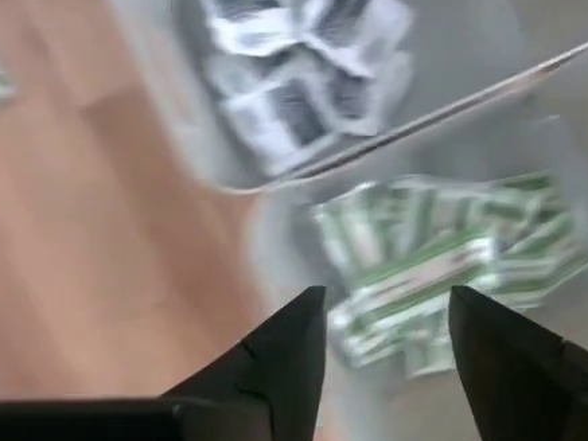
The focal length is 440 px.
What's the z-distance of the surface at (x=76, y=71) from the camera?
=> 26.5 centimeters.
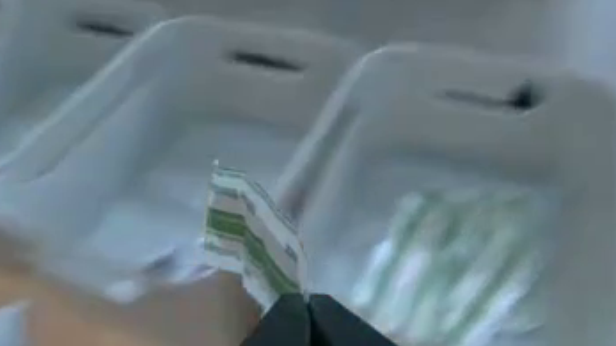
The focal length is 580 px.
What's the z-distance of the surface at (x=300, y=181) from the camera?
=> 28.3 centimeters.
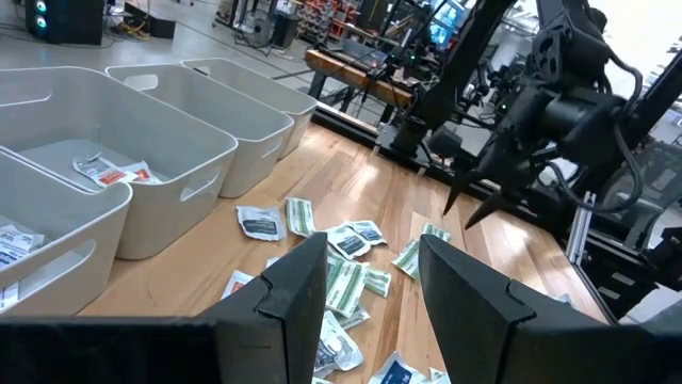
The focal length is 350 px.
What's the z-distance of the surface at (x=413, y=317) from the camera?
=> 34.7 centimeters.
